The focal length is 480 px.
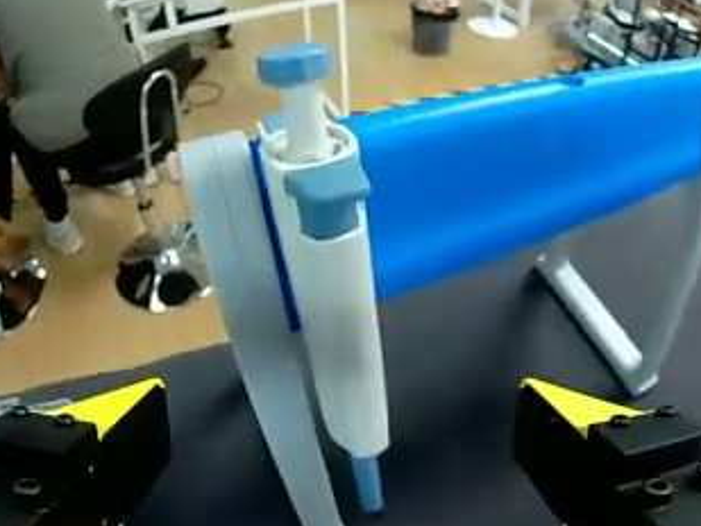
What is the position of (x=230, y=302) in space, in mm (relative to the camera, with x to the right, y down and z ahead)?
(-38, 13, 151)

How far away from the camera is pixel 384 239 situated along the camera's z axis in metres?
0.170

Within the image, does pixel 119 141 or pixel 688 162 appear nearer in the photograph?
pixel 688 162

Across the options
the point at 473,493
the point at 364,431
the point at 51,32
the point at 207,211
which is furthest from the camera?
the point at 51,32

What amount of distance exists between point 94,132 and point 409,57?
1951 mm

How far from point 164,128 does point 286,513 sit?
0.944 m

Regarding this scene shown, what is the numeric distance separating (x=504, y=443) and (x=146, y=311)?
126.8 centimetres

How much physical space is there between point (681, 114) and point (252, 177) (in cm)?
21.8

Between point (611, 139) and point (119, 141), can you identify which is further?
point (119, 141)

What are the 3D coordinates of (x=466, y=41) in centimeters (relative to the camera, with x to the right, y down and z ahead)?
(68.9, -128.0, 255.4)

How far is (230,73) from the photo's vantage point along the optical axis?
2.342 metres

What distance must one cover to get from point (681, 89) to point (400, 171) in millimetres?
166

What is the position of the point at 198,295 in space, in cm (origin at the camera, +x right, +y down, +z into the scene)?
(-45.7, 10.6, 140.9)

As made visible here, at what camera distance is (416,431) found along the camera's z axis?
0.353 m

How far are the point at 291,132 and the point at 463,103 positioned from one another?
0.074 m

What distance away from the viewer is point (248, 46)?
2.579 metres

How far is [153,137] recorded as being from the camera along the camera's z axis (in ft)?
3.284

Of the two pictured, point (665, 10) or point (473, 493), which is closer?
point (473, 493)

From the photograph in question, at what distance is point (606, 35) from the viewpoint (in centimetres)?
222.6

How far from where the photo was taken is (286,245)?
132 mm

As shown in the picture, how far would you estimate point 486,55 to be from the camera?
243.3cm

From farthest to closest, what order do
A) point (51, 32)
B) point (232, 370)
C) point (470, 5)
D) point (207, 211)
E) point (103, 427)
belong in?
point (470, 5), point (51, 32), point (232, 370), point (207, 211), point (103, 427)

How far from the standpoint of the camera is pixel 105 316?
1356mm
